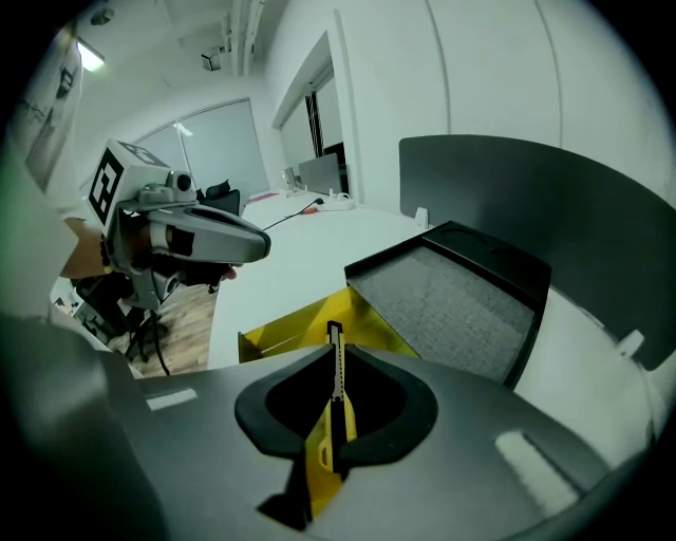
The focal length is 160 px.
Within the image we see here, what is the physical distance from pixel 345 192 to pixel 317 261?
2.126ft

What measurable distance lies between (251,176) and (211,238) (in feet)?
9.752

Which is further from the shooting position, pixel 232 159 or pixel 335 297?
pixel 232 159

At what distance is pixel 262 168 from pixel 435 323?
3077 millimetres

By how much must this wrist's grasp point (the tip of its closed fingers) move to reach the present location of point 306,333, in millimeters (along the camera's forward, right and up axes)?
(105, -38, -40)

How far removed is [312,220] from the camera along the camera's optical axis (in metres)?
0.627

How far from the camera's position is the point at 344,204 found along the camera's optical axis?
0.679 meters

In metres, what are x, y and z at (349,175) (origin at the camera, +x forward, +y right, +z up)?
(0.816, 0.055, 0.506)

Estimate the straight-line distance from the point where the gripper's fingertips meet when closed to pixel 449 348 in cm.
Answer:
10.7

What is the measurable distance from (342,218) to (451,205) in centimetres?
37.3

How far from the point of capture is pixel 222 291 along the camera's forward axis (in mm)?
328

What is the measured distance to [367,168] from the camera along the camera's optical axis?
71.4 cm

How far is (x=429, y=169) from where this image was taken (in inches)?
13.51

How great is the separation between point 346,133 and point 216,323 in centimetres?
93.7

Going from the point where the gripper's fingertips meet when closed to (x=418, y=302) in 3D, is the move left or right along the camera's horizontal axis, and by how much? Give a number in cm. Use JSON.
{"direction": "right", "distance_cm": 9.4}

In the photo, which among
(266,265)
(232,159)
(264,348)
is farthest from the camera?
(232,159)

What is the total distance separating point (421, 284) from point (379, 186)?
65.7cm

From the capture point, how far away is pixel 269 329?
0.611ft

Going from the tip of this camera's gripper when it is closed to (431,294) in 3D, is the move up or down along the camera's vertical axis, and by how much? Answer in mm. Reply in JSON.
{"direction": "up", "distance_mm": 22}

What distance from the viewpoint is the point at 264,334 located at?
0.186 m

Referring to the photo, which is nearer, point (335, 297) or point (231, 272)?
point (231, 272)

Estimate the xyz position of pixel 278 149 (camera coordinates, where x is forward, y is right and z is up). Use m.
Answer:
(2.231, -1.022, 1.973)

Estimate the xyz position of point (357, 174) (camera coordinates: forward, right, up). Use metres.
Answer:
(0.763, 0.095, 0.481)

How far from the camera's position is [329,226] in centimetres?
54.2

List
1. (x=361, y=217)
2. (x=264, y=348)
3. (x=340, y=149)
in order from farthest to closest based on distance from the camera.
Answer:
(x=340, y=149) → (x=361, y=217) → (x=264, y=348)

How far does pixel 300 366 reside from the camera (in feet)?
0.243

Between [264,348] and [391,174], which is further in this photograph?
[391,174]
